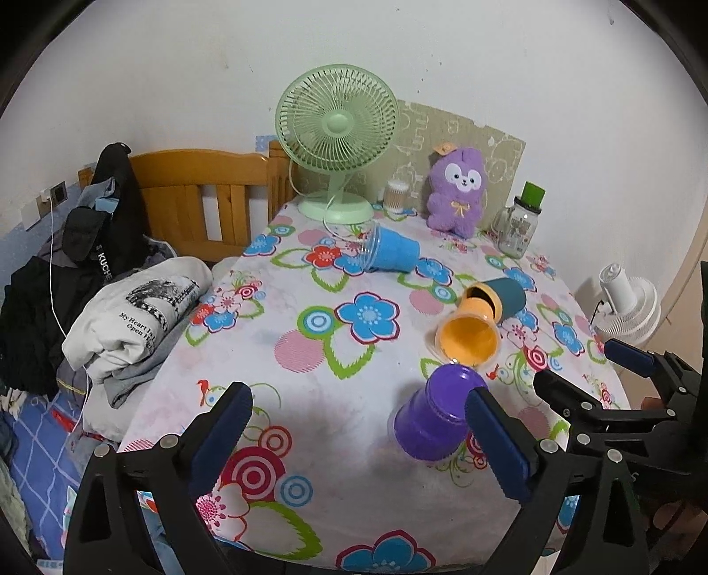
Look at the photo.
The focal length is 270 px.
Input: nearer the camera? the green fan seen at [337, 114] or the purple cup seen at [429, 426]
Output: The purple cup is nearer.
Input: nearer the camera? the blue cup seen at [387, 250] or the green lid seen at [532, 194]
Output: The blue cup is nearer.
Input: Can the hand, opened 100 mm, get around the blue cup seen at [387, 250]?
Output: yes
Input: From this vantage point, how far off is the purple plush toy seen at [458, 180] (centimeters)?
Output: Approximately 53.7 cm.
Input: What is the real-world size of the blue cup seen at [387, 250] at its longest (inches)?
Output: It's 3.5 in long.
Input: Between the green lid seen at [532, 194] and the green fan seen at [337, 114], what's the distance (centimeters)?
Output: Somewhere around 44.4 cm.
